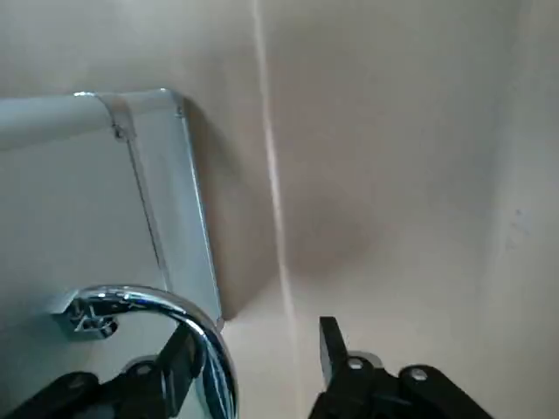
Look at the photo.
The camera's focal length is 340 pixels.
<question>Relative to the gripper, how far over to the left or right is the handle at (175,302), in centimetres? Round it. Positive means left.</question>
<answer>+3</answer>
